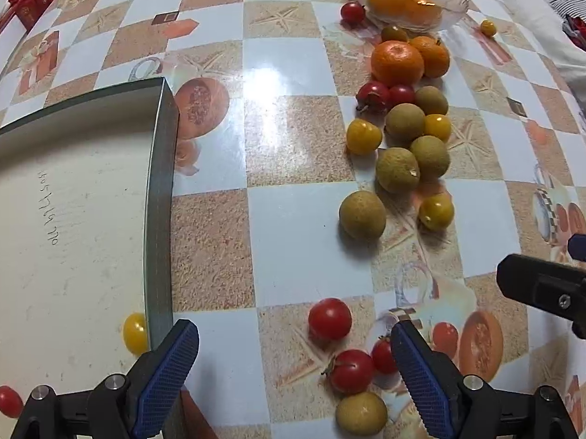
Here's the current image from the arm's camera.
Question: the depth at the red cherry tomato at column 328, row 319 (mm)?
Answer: 132

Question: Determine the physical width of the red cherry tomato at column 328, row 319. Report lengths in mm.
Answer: 21

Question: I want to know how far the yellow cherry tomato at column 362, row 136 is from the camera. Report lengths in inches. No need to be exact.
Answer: 6

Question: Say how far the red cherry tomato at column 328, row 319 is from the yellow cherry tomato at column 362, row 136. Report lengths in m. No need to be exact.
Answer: 0.10

